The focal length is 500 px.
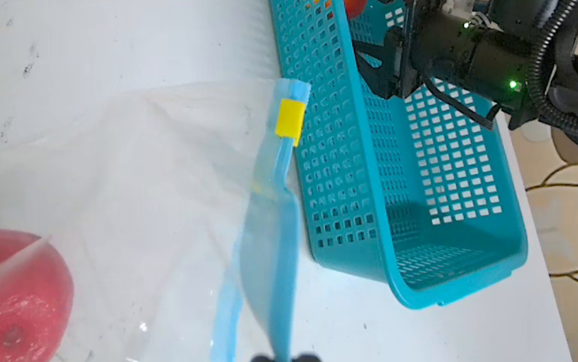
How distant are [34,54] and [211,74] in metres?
0.142

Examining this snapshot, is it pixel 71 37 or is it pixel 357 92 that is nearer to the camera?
pixel 71 37

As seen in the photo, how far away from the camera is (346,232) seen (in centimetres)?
40.9

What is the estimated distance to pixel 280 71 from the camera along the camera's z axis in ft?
1.579

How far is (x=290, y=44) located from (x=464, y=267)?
0.813ft

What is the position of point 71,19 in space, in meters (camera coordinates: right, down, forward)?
(-0.152, -0.106, 0.338)

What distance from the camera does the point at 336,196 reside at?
417mm

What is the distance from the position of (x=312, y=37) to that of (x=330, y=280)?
0.674 ft

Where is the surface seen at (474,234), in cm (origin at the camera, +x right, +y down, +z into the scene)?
(20.3, 5.1, 56.4)

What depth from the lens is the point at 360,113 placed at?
37.9 centimetres

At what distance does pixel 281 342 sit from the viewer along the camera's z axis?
0.356 feet

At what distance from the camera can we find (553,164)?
88.9 cm

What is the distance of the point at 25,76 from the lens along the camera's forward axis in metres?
0.310

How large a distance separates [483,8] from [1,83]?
16.84 inches

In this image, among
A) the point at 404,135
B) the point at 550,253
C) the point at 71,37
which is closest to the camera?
the point at 71,37

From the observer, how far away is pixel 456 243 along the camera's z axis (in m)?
0.575

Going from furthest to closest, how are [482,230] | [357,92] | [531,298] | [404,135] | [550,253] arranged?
[550,253]
[531,298]
[404,135]
[482,230]
[357,92]

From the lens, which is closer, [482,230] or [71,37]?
[71,37]

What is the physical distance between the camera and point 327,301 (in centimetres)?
46.8

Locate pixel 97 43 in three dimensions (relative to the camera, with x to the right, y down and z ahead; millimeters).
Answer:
(-138, -93, 348)

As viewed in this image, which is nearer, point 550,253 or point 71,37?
point 71,37

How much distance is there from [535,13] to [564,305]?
2.220 ft

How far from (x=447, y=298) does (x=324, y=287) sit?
0.107 metres
